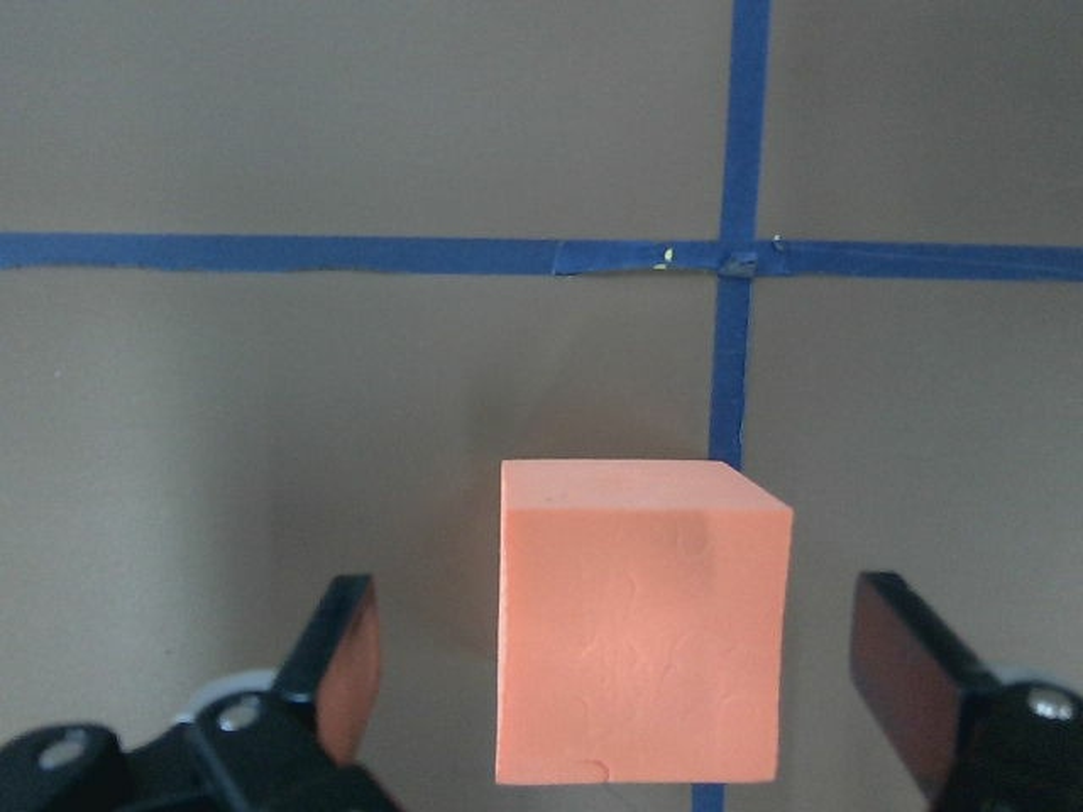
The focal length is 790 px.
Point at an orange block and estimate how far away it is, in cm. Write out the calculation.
Pixel: (645, 565)
Endpoints: (499, 619), (780, 625)
Size in pixels = √((780 - 499)² + (625 - 619)²) = 281 px
Physical size ≈ 5.9 cm
Distance = focal length · physical size / size in pixels = 790 · 5.9 / 281 = 16.6 cm
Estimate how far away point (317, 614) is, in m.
0.129
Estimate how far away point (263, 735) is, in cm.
9.5
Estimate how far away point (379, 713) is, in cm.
22.9
